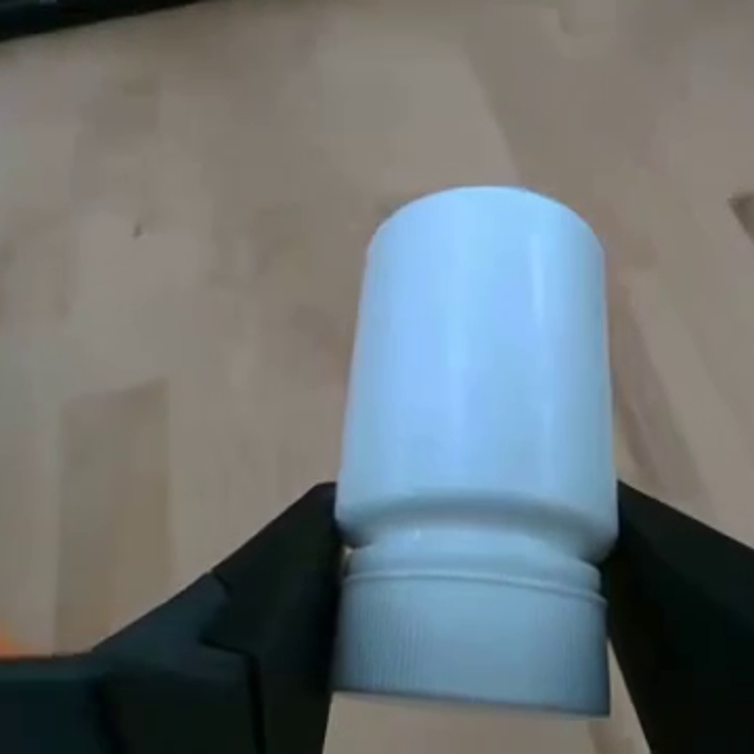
1. Hey, how wide's the bottle at pixel (478, 520)?
4 centimeters
2. What's the real length of the bottle at pixel (478, 520), longest dimension?
7 centimeters
